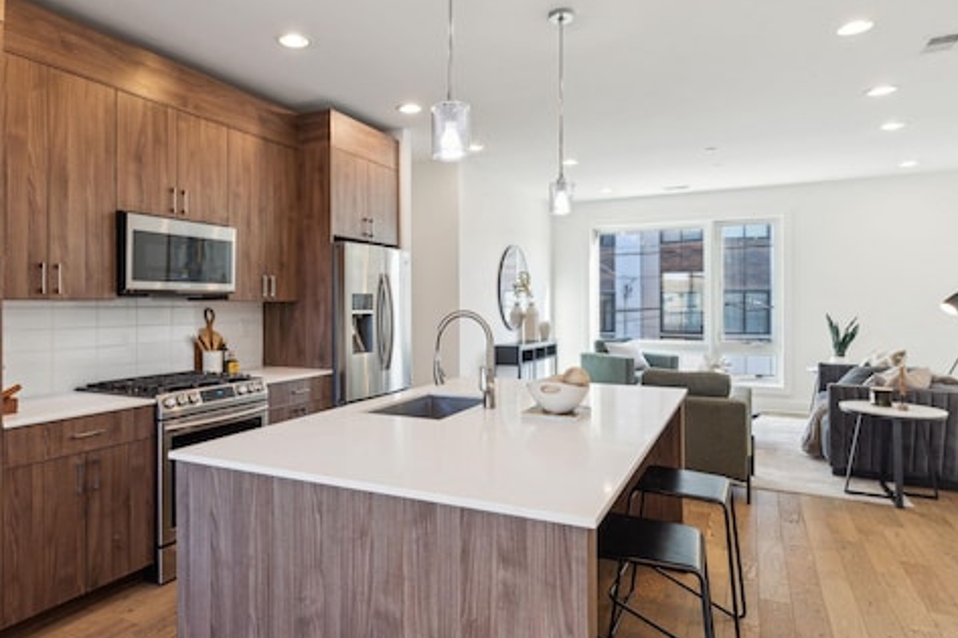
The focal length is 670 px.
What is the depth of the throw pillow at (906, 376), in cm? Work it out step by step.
Edges: (872, 377), (931, 378)
Actual span ≈ 39.9 cm
Apparent span = sqrt((931 - 872)^2 + (378 - 377)^2) = 59 px
Distance from the camera = focal length * actual span / apparent span = 670 * 39.9 / 59 = 453.1 cm
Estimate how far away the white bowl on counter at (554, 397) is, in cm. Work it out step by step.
Edges: (527, 389), (587, 394)
Actual span ≈ 22.1 cm
Apparent span = sqrt((587 - 527)^2 + (394 - 389)^2) = 60 px
Distance from the camera = focal length * actual span / apparent span = 670 * 22.1 / 60 = 246.8 cm
